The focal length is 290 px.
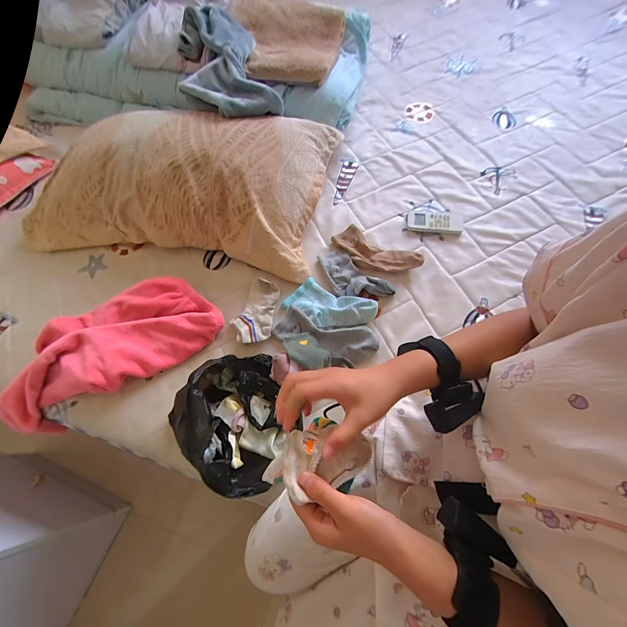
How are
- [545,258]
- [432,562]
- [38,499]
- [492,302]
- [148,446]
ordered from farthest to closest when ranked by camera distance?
[38,499]
[492,302]
[148,446]
[545,258]
[432,562]

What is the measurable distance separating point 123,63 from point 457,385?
45.16 inches

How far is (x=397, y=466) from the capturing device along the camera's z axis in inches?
15.74

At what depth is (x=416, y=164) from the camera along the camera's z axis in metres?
0.797

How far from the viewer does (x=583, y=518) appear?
195 millimetres

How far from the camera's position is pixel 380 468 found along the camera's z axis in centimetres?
39.7

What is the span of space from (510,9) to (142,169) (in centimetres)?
150.7

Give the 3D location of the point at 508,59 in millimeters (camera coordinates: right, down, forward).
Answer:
(673, -879, 1005)

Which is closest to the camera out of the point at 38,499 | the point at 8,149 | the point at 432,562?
the point at 432,562

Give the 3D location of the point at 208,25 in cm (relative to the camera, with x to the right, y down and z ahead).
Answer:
(-27.1, -74.2, 75.0)

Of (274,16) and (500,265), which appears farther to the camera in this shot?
(274,16)

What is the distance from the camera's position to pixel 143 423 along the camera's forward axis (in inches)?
21.53

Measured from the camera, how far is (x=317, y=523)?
27.4 cm

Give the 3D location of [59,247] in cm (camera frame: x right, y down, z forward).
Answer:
(-62.5, -16.3, 71.4)

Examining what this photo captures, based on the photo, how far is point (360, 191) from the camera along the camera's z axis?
76.8 centimetres

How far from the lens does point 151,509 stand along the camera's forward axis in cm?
85.3

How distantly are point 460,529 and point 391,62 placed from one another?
1.308m

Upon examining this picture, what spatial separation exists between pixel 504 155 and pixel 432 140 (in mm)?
197

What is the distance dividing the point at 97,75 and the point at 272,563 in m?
1.248

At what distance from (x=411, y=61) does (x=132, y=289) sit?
113.3cm

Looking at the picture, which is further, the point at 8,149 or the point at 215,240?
the point at 8,149

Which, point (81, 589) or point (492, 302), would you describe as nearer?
point (492, 302)

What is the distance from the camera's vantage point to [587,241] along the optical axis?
0.839 ft
